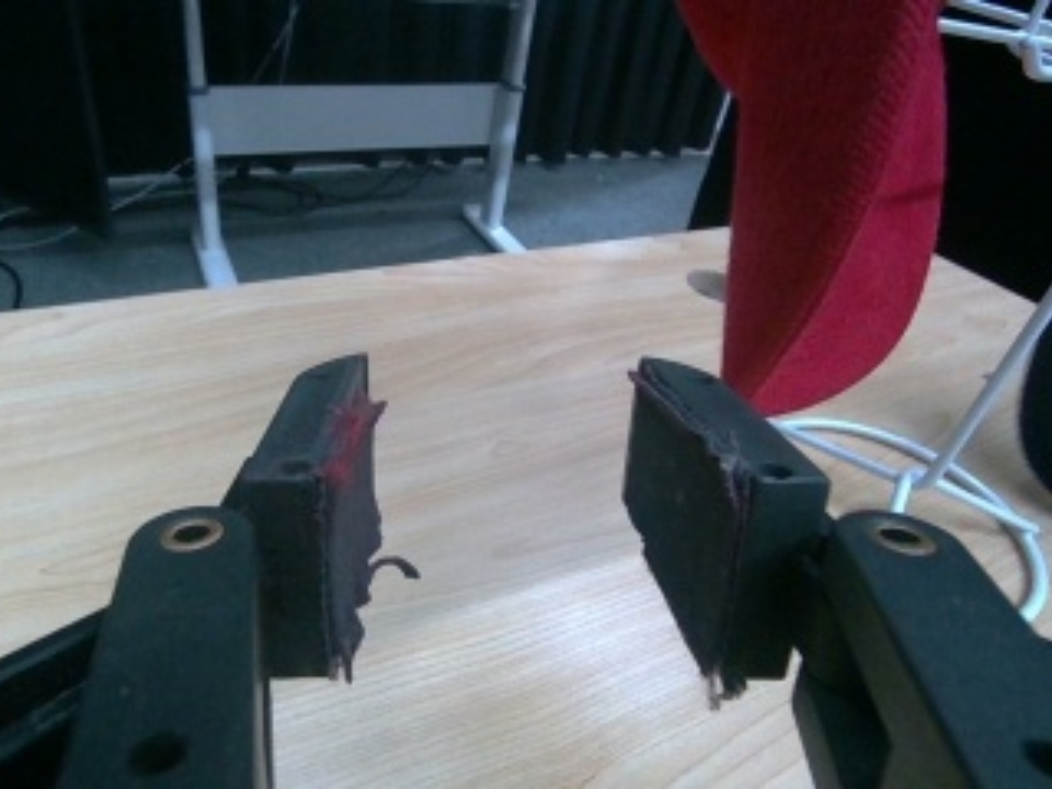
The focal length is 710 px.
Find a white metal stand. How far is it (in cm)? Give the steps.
Position in the image: (251, 119)
Opposite edges: (192, 143), (514, 143)
Size in pixels = 514 - 192 = 322 px
Actual size ≈ 75.3 cm
Distance = focal length × actual size / size in pixels = 710 × 75.3 / 322 = 166.0 cm
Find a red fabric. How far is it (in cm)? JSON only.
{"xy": [826, 64], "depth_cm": 10.3}
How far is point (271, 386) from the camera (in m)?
0.368
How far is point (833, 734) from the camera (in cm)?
6.5
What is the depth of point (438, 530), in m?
0.298
